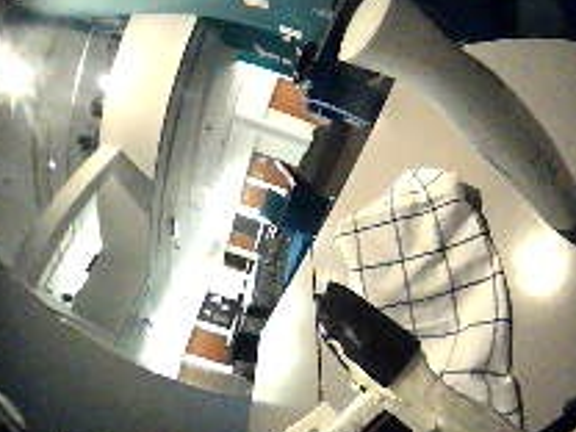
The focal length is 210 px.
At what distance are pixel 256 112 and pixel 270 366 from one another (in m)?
5.652

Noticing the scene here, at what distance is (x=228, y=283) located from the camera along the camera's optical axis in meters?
5.855

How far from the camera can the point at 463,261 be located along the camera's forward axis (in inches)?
8.05

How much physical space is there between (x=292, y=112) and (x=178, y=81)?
311.7 centimetres

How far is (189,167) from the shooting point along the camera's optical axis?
14.429 ft

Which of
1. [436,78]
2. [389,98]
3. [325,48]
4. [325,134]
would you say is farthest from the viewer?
[325,134]

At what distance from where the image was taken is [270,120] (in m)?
5.324

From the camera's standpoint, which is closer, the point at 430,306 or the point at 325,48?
the point at 430,306

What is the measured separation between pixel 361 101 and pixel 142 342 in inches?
239.08

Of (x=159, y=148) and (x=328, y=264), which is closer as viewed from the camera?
(x=328, y=264)

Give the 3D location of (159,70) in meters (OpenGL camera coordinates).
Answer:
(-2.127, 2.442, -2.690)

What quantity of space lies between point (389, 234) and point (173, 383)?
8.064 feet

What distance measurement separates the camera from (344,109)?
2.530 metres

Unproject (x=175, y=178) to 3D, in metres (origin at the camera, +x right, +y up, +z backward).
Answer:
(-2.310, 0.788, -3.977)

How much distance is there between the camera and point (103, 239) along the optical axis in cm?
330.8

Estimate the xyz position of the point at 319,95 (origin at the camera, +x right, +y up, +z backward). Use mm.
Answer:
(410, 1568, -2486)

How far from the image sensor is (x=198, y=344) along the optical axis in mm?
4670

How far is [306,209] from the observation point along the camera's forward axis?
6.744 feet

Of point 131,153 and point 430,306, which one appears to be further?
point 131,153

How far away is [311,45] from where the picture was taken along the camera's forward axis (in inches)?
88.64

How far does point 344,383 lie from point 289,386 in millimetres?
358

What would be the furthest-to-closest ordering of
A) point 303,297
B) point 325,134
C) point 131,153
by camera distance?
point 325,134
point 131,153
point 303,297

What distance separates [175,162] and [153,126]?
93.2 cm
